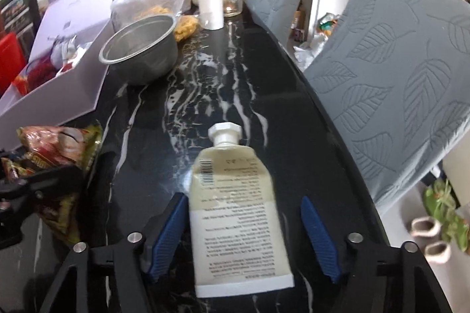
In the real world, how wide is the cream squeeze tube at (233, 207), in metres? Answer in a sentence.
The cream squeeze tube at (233, 207) measures 0.049 metres across.

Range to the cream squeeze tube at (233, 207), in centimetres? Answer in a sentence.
From where the picture was taken, the cream squeeze tube at (233, 207) is about 10.8 centimetres away.

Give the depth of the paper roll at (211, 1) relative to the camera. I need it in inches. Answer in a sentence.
The camera sees the paper roll at (211, 1) at a depth of 11.1 inches.

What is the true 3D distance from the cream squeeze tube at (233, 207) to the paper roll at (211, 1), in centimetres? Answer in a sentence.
The segment joining the cream squeeze tube at (233, 207) and the paper roll at (211, 1) has a length of 32.5 centimetres.

